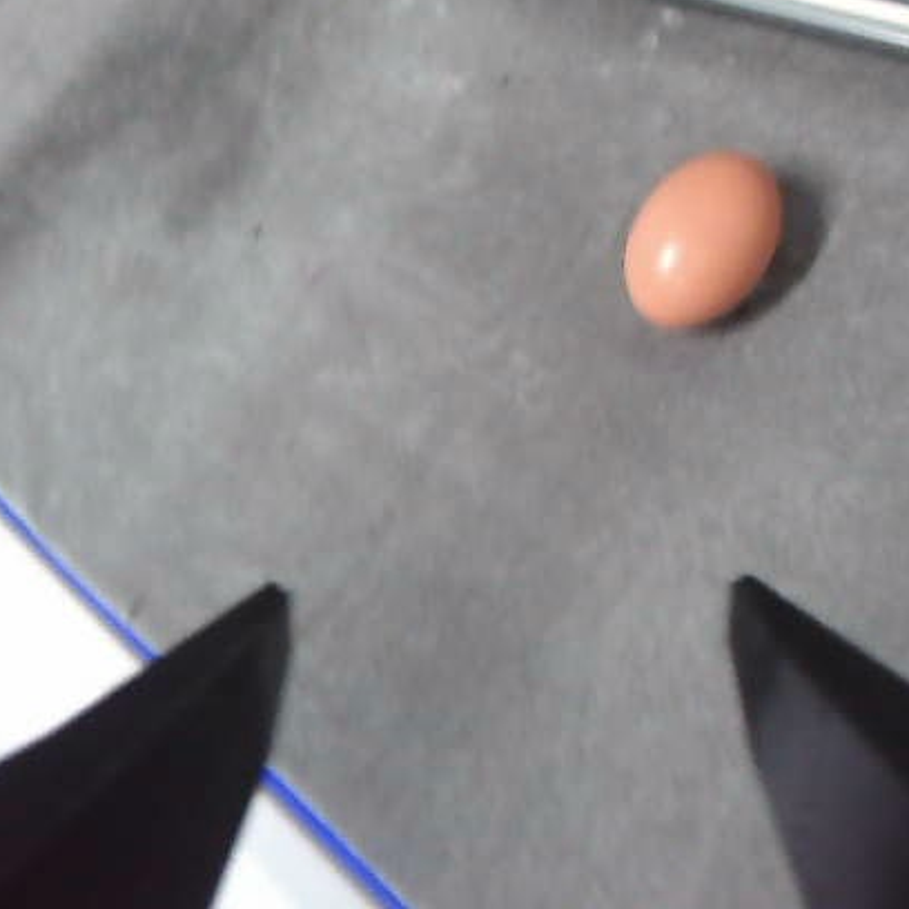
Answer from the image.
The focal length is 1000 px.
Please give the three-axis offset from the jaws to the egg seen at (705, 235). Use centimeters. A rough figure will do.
6 centimetres right, 0 centimetres up and 19 centimetres forward
